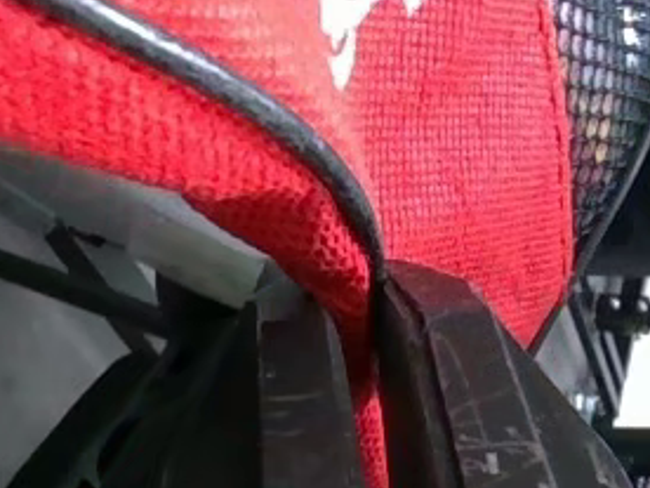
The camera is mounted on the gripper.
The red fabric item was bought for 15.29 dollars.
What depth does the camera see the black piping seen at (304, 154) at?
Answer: 7.4 centimeters, roughly.
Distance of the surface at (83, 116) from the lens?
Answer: About 5.9 centimeters.
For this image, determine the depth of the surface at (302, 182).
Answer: The camera is 7.6 centimeters from the surface at (302, 182).
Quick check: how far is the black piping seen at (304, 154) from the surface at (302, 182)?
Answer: About 0.3 centimeters, straight-line.
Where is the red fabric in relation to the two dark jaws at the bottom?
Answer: Part of the red fabric is pinched between the two dark jaws.
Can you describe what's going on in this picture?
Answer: A close-up view shows bright red, mesh-like fabric with a dark edging and some white markings, held by a pair of scuffed black jaws. A dark mesh panel sits at the upper right, and dark bars and grey surfaces fill the background.
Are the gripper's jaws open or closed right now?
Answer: Closed on the fabric
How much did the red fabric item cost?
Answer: The red fabric item cost 15.29 dollars.
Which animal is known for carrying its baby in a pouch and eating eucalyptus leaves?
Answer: The koala carries its baby in a pouch and eats eucalyptus leaves.
